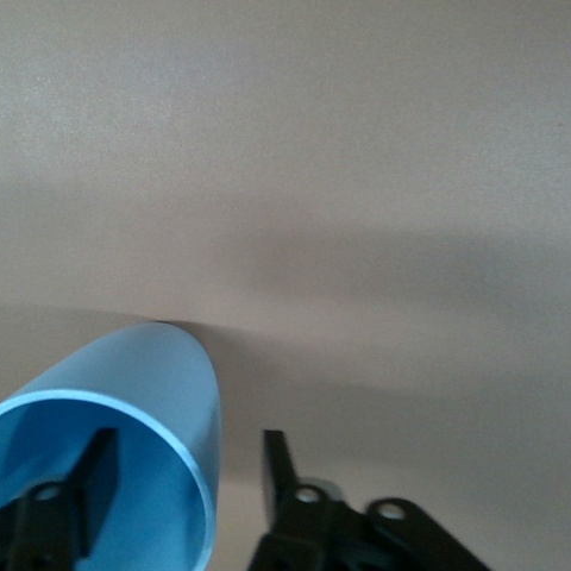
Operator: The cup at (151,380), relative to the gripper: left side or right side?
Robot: left
